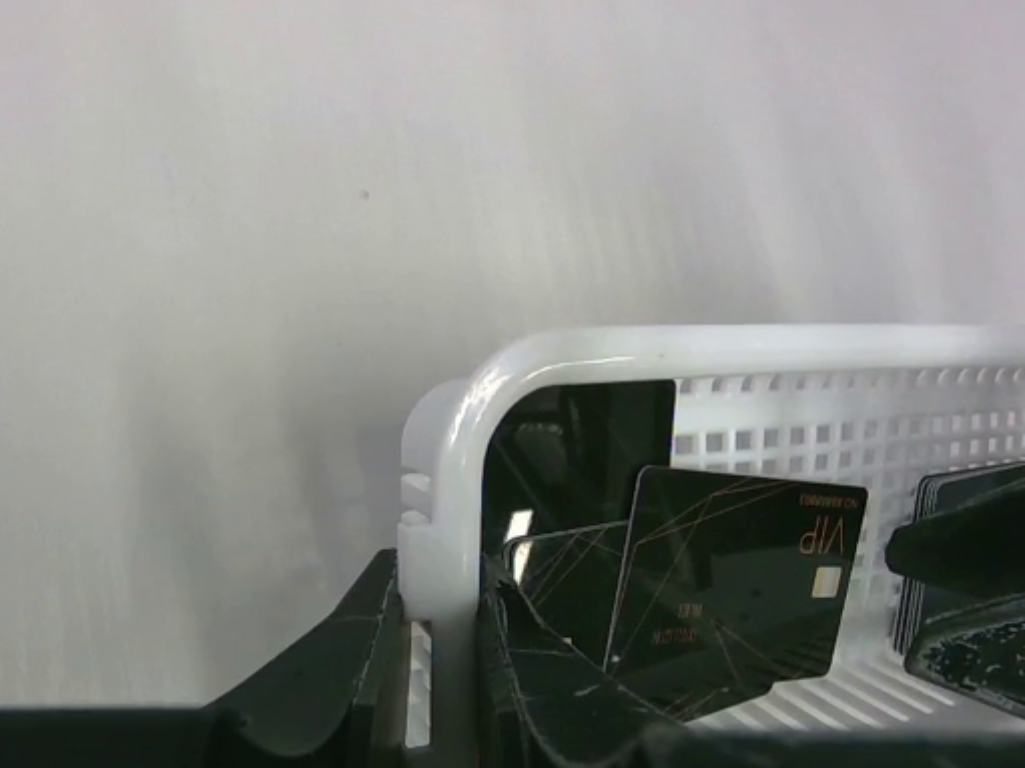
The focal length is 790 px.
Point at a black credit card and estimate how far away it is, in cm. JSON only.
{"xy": [737, 560], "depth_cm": 19.0}
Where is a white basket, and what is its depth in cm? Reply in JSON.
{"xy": [875, 406], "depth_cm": 20.3}
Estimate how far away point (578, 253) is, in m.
0.230
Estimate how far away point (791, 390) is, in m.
0.188
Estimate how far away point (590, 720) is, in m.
0.075
